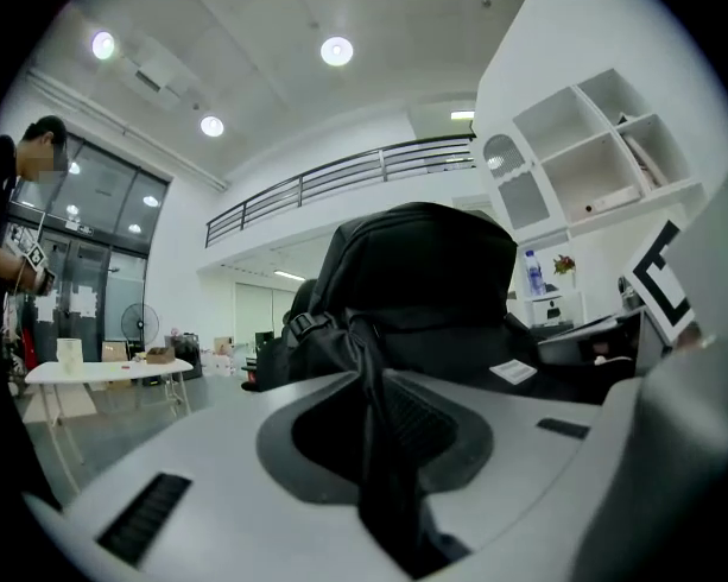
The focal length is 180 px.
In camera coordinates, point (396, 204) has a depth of 2.29 m.
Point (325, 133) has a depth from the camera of 3.10 m.
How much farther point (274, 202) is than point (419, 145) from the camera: 0.65 m.
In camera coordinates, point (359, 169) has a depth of 2.68 m.
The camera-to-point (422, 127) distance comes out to 2.82 m.
